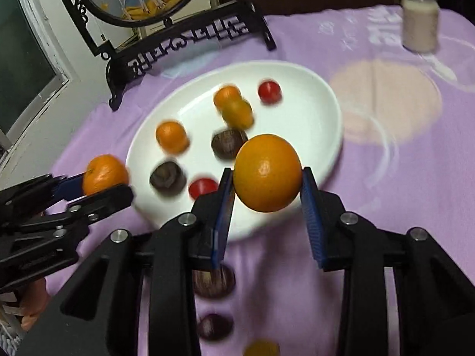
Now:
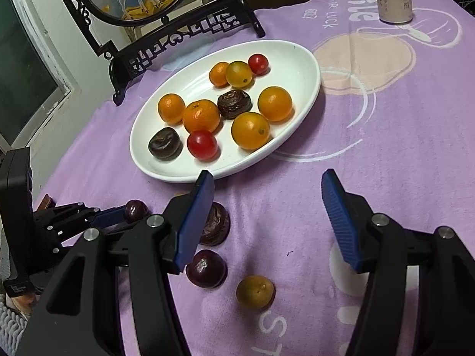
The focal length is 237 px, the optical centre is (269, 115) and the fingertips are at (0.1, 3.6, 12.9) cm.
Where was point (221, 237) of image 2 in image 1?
[228, 296]
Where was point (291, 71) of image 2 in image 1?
[306, 105]
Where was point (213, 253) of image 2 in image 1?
[218, 316]
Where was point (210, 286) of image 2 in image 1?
[215, 342]
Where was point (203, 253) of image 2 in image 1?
[209, 316]
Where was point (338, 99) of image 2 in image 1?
[358, 149]
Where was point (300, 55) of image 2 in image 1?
[316, 86]
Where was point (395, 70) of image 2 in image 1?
[420, 117]
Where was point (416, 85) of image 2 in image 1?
[442, 140]
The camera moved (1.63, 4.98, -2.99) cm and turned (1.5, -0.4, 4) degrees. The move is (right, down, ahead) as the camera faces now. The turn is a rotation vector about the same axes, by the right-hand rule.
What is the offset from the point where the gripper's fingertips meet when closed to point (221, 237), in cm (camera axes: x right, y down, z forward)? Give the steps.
In image 1: (228, 296)
Lens distortion: too large to triangulate
Depth by eye ≈ 16.9 cm
Right of the camera ≈ -3.8 cm
Down from the camera ≈ 9.9 cm
From the fingertips = (right, down, depth) − fingertips = (-3.8, 9.9, 16.9) − (0.1, 3.6, 12.9) = (-3.9, 6.3, 4.0) cm
Between the fingers? no
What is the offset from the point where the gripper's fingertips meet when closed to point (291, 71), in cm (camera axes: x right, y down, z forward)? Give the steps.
In image 1: (306, 105)
Lens distortion: small
With the camera's turn undone = (306, 105) rotated by (-1.5, 0.4, -4) degrees = (307, 109)
Parallax in y = 109 − 71 = 38 px
Pixels from centre = 109 − 115 = -6 px
Depth = (focal length × move down − pixels from centre × move ahead) / parallax = (237 × 4.98 − (-6) × (-2.99)) / 38 = (1180.26 − 17.94) / 38 = 1162.32 / 38 = 30.6 cm
Right of the camera = (x − centre x) × depth / focal length = (291 − 269) × 30.6 / 237 = 2.8 cm
Down from the camera = (y − centre y) × depth / focal length = (71 − 115) × 30.6 / 237 = -5.7 cm
From the fingertips = (right, down, depth) − fingertips = (2.8, -5.7, 30.6) − (0.1, 3.6, 12.9) = (2.7, -9.3, 17.7) cm
Between the fingers? no
